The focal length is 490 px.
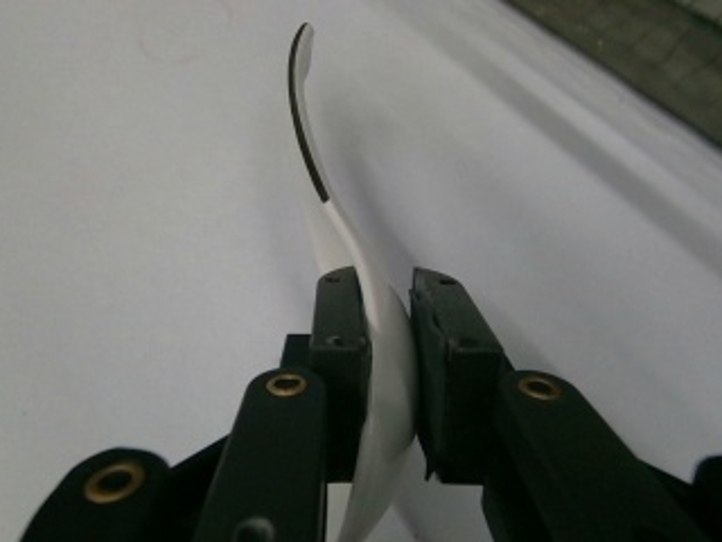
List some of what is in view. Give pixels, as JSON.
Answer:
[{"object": "spoon", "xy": [314, 154]}]

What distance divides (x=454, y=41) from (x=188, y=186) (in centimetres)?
10.5

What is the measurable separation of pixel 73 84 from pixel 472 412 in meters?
0.200

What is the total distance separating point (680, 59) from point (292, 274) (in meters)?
0.124

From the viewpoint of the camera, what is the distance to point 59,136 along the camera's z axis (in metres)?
0.180

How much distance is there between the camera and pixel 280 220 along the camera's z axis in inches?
6.03

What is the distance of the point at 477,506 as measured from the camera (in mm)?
110

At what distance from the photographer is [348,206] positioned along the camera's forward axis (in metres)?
0.152

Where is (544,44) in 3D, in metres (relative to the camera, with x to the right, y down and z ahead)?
(0.062, -0.077, 0.168)

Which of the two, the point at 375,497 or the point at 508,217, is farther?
the point at 508,217

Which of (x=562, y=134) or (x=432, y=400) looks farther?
(x=562, y=134)

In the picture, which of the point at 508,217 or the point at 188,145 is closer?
the point at 508,217

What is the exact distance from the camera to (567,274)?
13.4 centimetres

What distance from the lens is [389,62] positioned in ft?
0.567

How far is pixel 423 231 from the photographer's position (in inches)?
5.72

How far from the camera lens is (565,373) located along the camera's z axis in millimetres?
125

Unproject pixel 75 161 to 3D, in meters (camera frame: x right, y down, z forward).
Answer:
(-0.105, -0.040, 0.174)

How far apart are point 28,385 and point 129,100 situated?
0.108 meters
